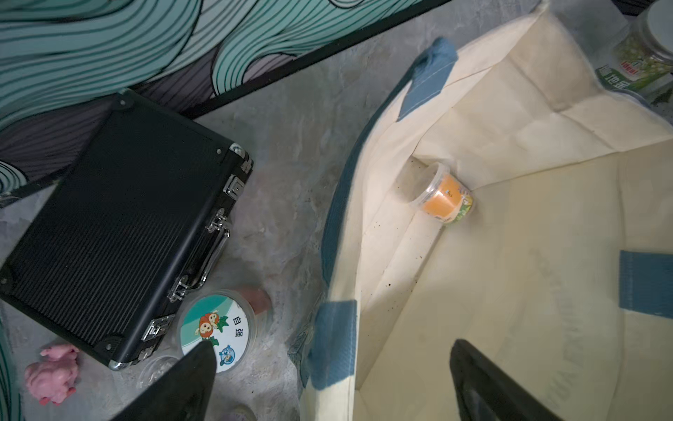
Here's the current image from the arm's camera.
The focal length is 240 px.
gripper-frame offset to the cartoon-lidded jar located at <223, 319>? 11.8cm left, 12.2cm down and 11.8cm forward
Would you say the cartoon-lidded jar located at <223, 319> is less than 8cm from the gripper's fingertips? No
